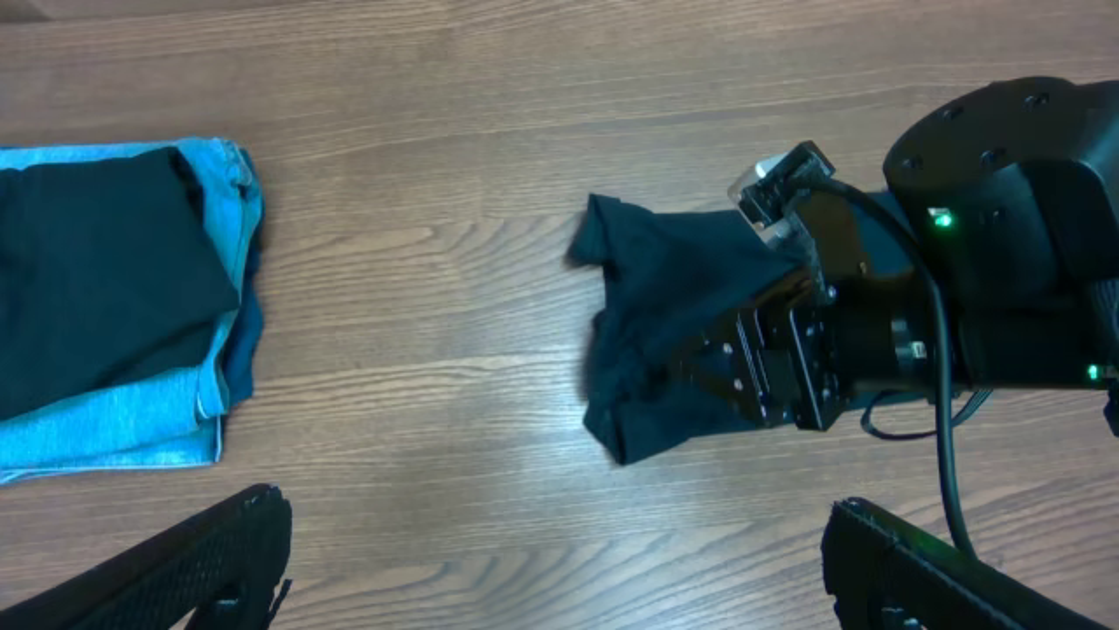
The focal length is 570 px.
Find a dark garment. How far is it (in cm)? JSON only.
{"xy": [118, 291], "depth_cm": 38.0}
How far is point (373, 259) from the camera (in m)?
0.506
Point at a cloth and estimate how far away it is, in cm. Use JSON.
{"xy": [689, 263], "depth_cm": 50.4}
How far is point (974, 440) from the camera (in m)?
0.487
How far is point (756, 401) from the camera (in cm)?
29.0
